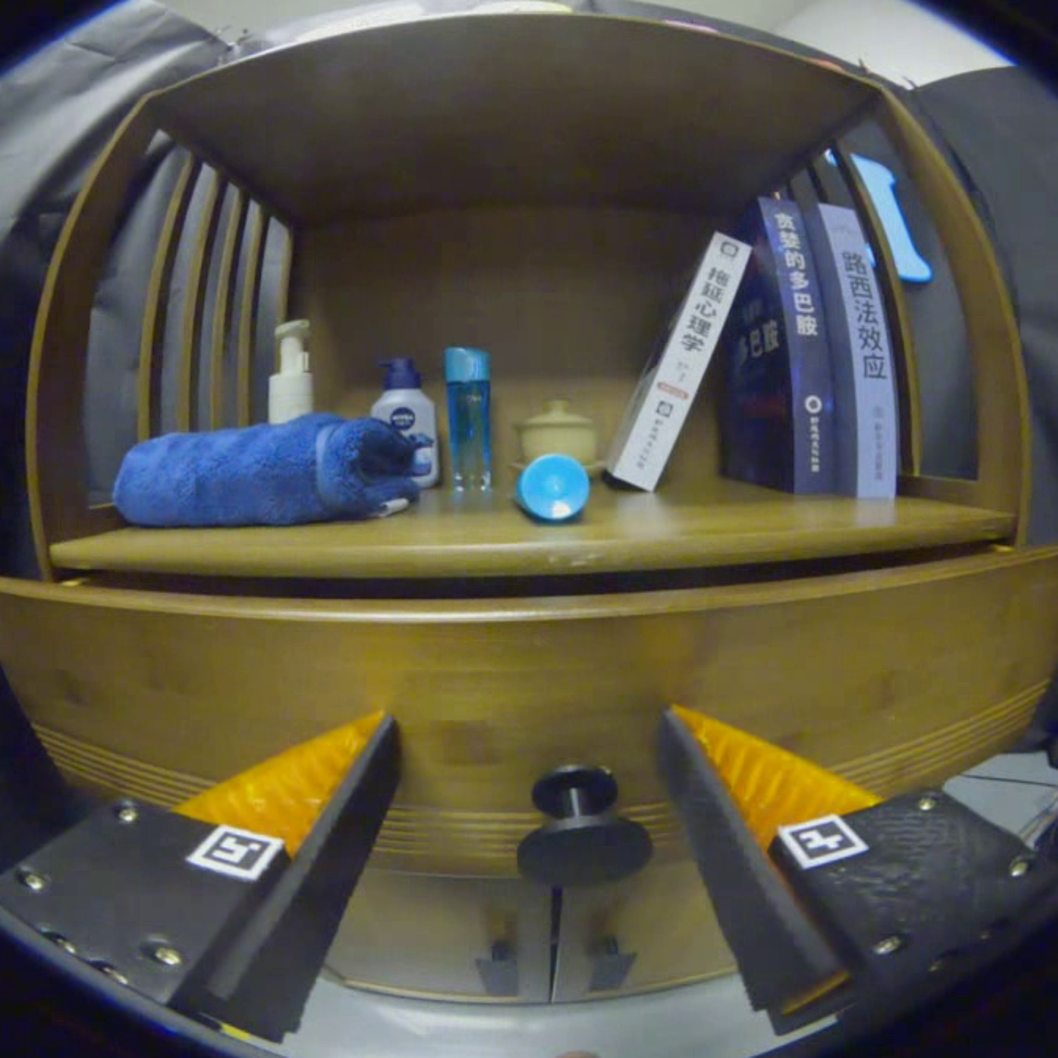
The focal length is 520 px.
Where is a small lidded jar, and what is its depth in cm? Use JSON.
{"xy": [558, 433], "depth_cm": 42.4}
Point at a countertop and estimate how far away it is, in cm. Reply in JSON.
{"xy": [769, 535], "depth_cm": 19.2}
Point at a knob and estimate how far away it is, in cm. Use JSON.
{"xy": [584, 832], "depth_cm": 11.4}
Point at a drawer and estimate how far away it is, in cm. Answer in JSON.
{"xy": [517, 672], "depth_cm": 14.6}
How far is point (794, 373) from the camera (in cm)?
31.4
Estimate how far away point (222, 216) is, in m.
0.319
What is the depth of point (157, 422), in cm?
28.5
